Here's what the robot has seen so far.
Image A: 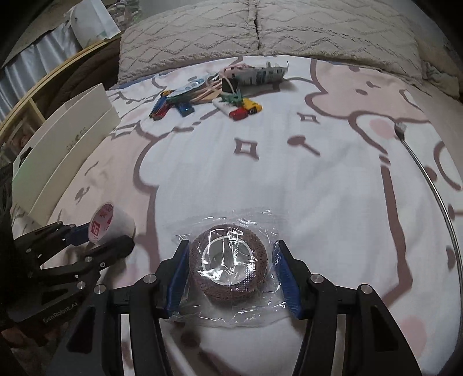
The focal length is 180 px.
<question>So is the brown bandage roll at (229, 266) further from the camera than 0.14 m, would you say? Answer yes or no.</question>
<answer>no</answer>
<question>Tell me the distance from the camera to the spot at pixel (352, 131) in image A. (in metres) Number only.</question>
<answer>0.161</answer>
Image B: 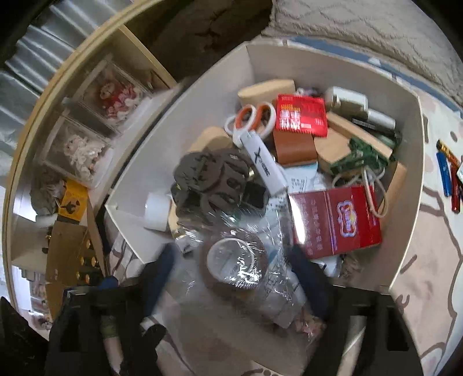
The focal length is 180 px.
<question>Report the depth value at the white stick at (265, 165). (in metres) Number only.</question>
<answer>0.170</answer>
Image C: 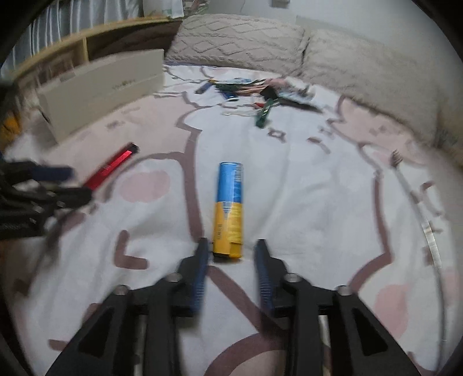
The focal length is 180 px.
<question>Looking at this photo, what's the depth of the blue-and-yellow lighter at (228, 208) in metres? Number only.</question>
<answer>0.121</answer>
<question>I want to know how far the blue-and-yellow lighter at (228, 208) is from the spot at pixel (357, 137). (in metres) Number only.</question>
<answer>0.277</answer>
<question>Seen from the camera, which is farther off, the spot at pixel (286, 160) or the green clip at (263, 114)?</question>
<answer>green clip at (263, 114)</answer>
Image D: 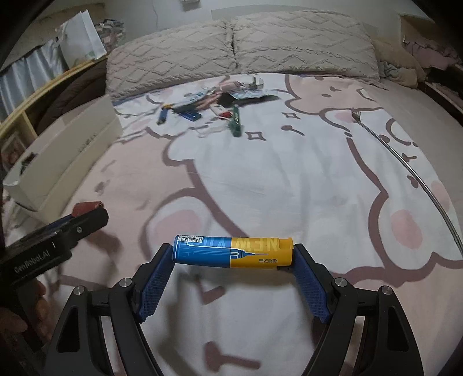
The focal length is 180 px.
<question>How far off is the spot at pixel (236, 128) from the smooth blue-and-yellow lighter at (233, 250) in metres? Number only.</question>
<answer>0.192</answer>
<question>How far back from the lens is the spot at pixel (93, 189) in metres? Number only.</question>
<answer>0.230</answer>
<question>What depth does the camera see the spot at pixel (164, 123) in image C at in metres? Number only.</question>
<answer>0.220</answer>
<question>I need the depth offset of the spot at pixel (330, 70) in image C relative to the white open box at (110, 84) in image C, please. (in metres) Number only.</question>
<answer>0.230</answer>
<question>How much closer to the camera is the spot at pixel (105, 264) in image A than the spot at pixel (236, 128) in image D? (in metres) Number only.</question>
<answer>0.139</answer>
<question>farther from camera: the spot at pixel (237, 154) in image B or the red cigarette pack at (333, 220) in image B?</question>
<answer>spot at pixel (237, 154) in image B</answer>
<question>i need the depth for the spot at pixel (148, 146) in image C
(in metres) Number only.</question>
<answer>0.179</answer>
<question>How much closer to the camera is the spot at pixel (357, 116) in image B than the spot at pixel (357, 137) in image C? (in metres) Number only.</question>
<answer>0.076</answer>
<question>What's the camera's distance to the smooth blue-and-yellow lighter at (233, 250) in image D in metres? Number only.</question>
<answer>0.107</answer>
